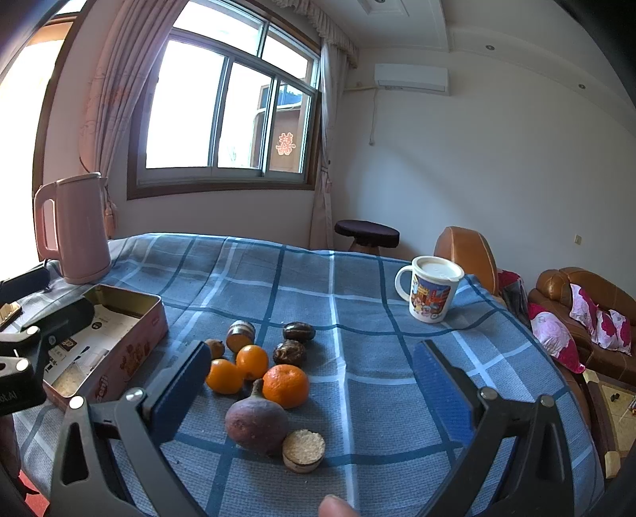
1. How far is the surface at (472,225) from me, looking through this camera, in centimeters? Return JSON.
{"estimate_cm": 201.5}
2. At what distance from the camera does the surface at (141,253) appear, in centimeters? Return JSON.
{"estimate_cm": 46.3}
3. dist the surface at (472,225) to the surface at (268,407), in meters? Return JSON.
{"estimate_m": 2.552}
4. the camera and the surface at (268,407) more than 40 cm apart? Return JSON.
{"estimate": false}
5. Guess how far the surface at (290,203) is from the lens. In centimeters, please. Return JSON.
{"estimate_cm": 222.5}
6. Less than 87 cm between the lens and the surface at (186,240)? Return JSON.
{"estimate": true}
